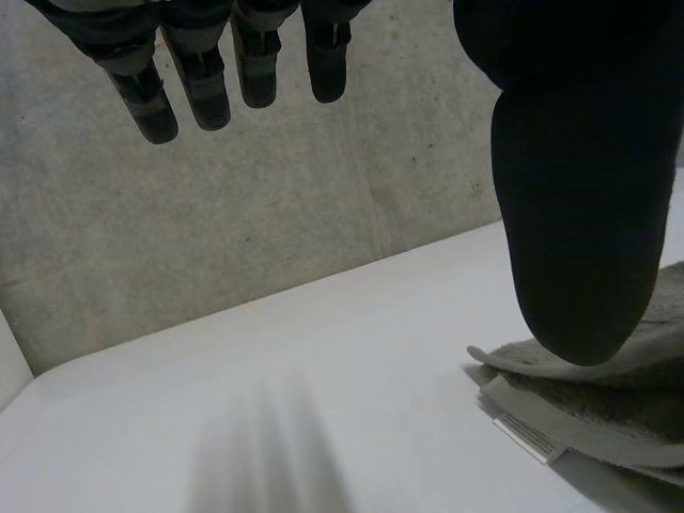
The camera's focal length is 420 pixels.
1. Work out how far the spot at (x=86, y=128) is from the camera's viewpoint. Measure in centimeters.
58.1 cm.
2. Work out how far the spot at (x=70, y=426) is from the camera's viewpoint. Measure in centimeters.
41.7 cm.
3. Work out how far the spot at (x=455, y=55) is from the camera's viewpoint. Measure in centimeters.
71.2 cm.
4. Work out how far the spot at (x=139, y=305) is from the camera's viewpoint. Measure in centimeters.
64.5 cm.
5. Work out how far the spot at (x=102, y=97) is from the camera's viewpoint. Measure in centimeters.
58.0 cm.
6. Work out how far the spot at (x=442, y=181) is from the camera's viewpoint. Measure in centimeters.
74.7 cm.
